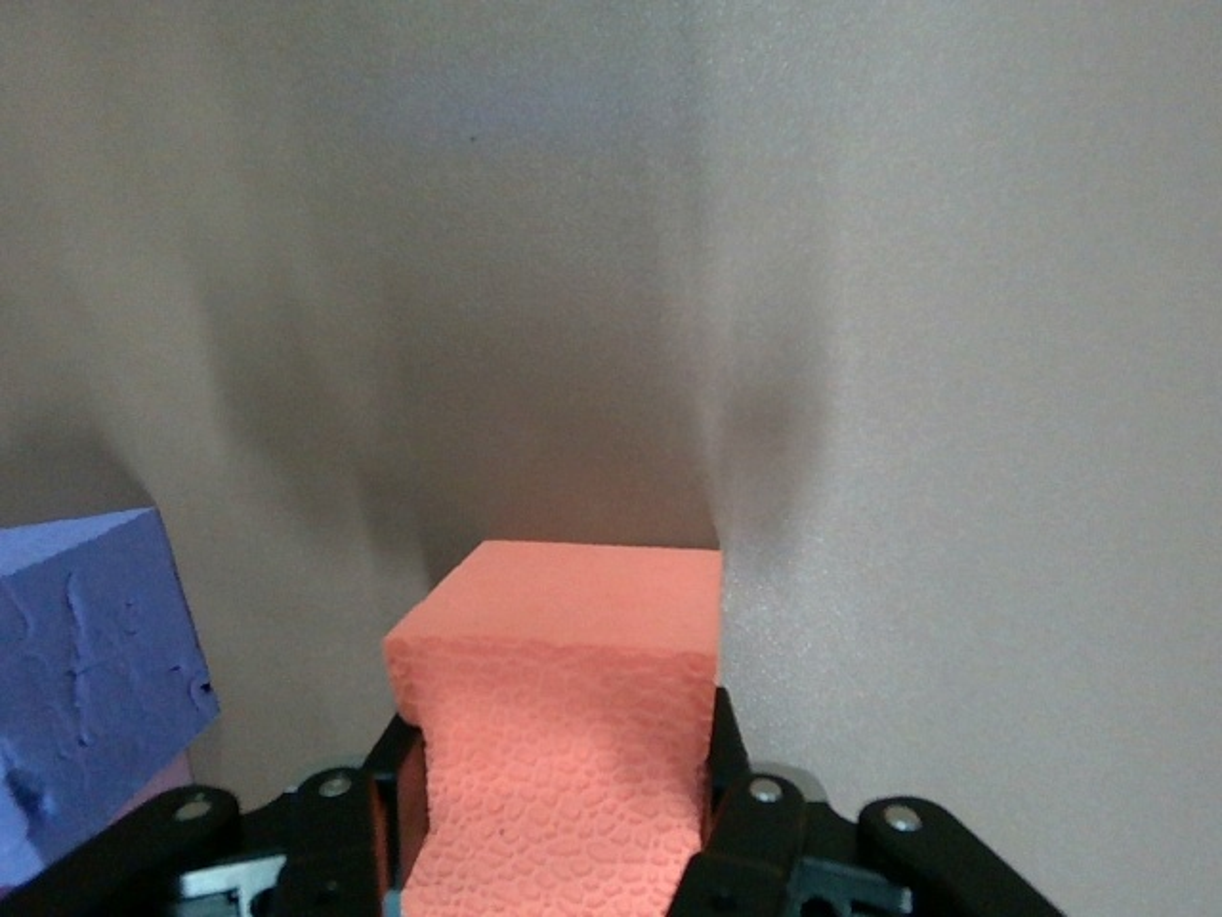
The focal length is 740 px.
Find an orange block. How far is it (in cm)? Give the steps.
Position in the image: (554, 673)
Edge pixels: (424, 729), (709, 729)
Apparent size = 709 - 424 = 285 px
Actual size ≈ 5.1 cm
Depth = focal length × actual size / apparent size = 740 × 5.1 / 285 = 13.2 cm
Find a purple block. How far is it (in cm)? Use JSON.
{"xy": [107, 696], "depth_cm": 16.9}
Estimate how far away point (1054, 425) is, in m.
0.169
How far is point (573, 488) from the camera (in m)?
0.181
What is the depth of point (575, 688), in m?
0.129
